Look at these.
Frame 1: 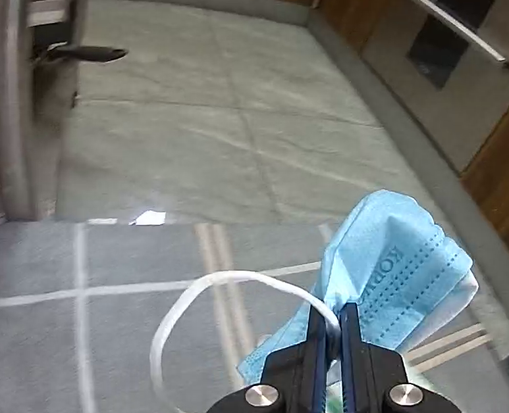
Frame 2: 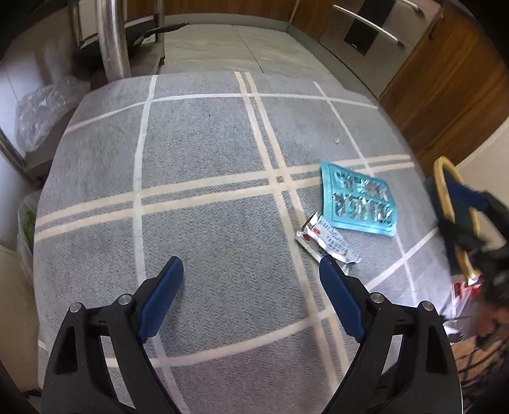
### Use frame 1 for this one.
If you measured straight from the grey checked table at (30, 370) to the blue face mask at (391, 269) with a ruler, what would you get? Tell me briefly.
Straight line: 25.8 cm.

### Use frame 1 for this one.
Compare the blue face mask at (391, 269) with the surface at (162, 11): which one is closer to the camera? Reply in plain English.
The blue face mask at (391, 269), by the look of it.

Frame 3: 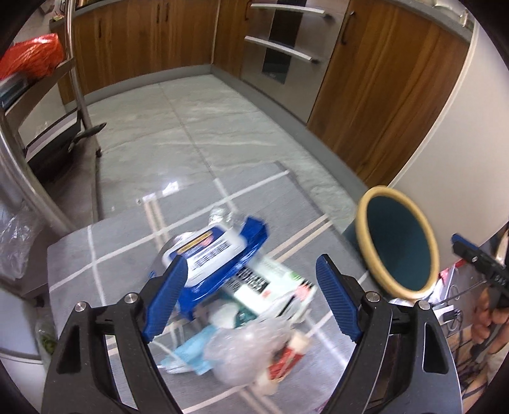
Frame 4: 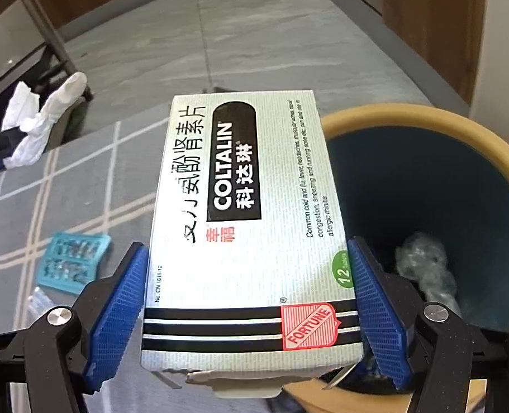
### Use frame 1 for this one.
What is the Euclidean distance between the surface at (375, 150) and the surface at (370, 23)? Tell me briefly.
About 48.0 cm.

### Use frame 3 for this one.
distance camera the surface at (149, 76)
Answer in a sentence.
The depth is 103.5 cm.

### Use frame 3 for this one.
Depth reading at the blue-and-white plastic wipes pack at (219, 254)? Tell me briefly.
Around 22.1 cm.

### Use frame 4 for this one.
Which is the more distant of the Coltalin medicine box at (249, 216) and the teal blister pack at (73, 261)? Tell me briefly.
Probably the teal blister pack.

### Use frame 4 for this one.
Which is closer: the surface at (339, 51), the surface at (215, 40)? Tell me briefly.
Going with the surface at (339, 51).

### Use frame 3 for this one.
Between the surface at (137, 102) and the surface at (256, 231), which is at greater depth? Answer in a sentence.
That would be the surface at (137, 102).

